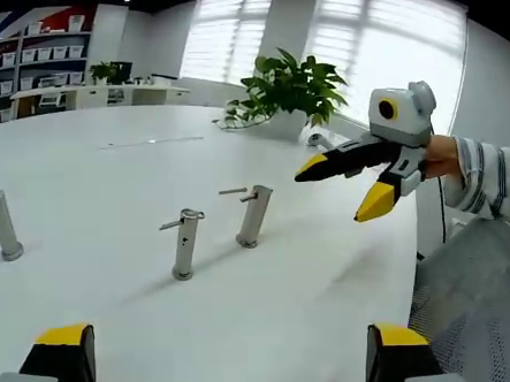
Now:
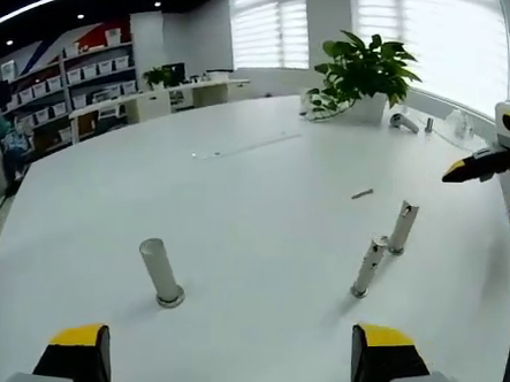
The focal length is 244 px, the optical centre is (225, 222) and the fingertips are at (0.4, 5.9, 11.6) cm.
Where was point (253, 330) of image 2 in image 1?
[65, 290]
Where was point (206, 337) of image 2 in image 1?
[25, 289]
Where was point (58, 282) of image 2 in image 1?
out of view
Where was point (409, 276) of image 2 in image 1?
[254, 269]
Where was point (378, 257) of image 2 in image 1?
[186, 230]
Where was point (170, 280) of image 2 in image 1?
[12, 235]
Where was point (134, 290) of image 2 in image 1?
out of view
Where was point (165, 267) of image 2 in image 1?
[6, 223]
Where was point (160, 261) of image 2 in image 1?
[2, 216]
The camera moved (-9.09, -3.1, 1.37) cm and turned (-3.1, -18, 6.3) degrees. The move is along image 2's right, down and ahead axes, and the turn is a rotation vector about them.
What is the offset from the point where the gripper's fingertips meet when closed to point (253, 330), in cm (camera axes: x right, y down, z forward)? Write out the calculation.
In image 1: (65, 290)
Lens distortion: too large to triangulate
Estimated depth ≈ 18.3 cm
Right of the camera ≈ 2.3 cm
Down from the camera ≈ 8.8 cm
From the fingertips = (right, down, depth) - fingertips = (2.3, 8.8, 18.3) - (0.4, 5.9, 11.6) = (1.9, 2.9, 6.7) cm
Between the fingers? no
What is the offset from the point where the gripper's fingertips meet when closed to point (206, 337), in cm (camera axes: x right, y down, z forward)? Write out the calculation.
In image 1: (25, 289)
Lens distortion: too large to triangulate
Estimated depth ≈ 18.0 cm
Right of the camera ≈ -1.5 cm
Down from the camera ≈ 9.2 cm
From the fingertips = (right, down, depth) - fingertips = (-1.5, 9.2, 18.0) - (0.4, 5.9, 11.6) = (-1.9, 3.3, 6.4) cm
Between the fingers? no
